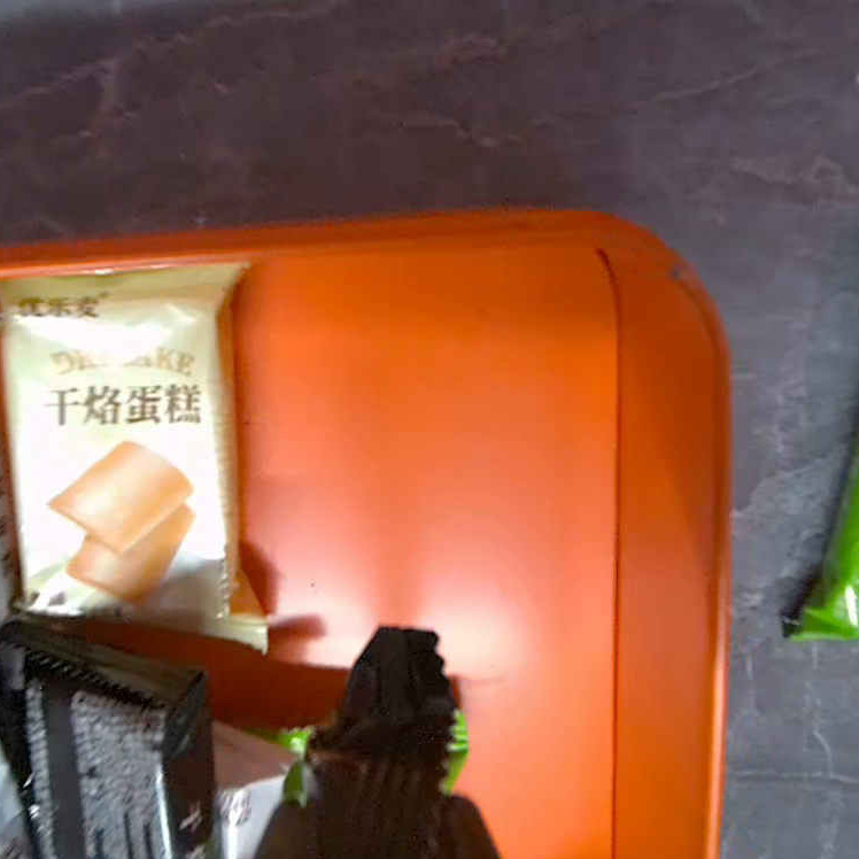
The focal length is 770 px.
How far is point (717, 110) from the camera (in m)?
0.153
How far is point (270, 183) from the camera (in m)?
0.158
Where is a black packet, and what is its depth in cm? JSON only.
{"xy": [116, 712], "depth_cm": 14.9}
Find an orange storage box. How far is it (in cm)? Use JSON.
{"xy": [484, 386], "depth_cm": 16.4}
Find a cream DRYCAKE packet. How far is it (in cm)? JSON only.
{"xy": [116, 362], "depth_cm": 14.9}
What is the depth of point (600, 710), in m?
0.181
